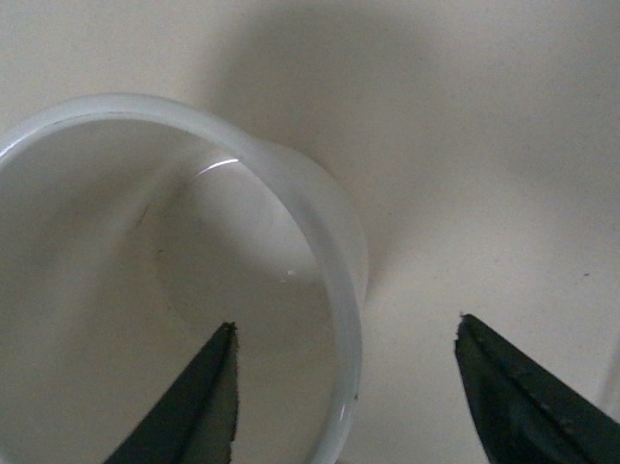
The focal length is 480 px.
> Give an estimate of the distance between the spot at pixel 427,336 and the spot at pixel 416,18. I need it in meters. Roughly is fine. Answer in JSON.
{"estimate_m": 0.11}
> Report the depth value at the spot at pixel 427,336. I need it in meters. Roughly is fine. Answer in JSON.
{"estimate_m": 0.17}
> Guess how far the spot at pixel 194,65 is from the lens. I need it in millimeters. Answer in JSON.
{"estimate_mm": 172}
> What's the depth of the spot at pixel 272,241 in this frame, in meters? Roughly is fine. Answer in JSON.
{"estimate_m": 0.17}
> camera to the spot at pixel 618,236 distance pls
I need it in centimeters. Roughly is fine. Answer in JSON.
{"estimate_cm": 15}
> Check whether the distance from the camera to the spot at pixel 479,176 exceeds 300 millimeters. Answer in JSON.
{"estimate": false}
